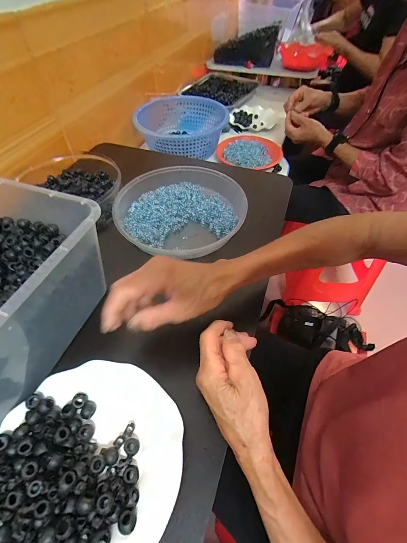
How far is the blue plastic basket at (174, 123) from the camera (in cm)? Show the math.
Endpoints: (132, 115), (222, 132)
Real size ≈ 28.1 cm
Apparent size = √((222 − 132)² + (132 − 115)²) = 92 px
Focal length ≈ 260 px
Depth = focal length × real size ÷ apparent size = 260 × 28.1 ÷ 92 = 79.4 cm
